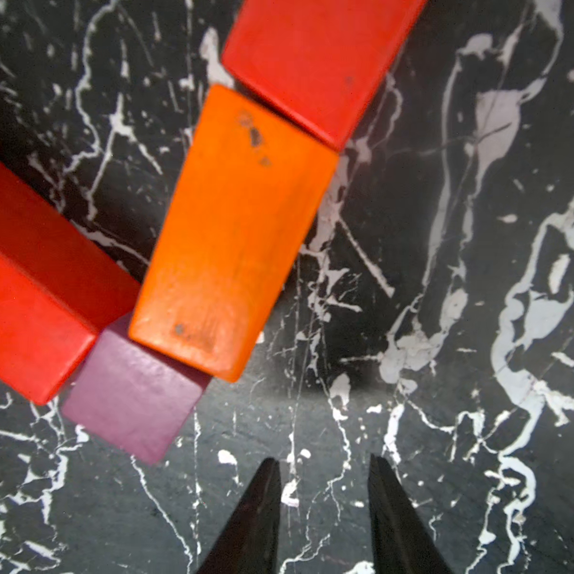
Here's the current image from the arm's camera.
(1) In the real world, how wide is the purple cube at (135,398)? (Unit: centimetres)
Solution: 2.9 cm, roughly.
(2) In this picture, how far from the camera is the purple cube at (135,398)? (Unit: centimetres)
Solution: 8.5 cm or so.
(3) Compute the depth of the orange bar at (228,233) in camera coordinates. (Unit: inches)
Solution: About 2.9 in.
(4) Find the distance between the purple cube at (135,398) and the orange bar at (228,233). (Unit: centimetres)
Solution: It comes to 4.9 cm.
